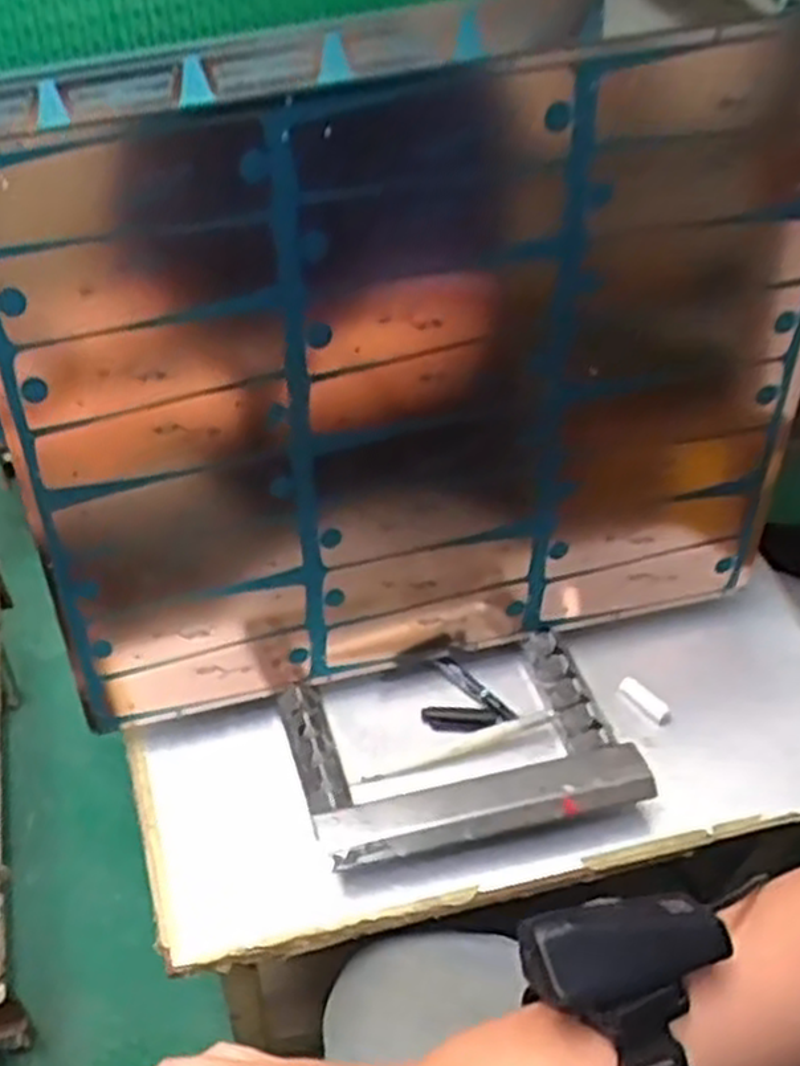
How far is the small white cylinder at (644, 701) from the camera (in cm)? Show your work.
Endpoints: (620, 682), (669, 721)
True size ≈ 4.0 cm
Size in the image = √((669 - 620)² + (721 - 682)²) = 63 px
Focal length ≈ 1020 px
Depth = focal length · true size / size in the image = 1020 · 4.0 / 63 = 64.8 cm
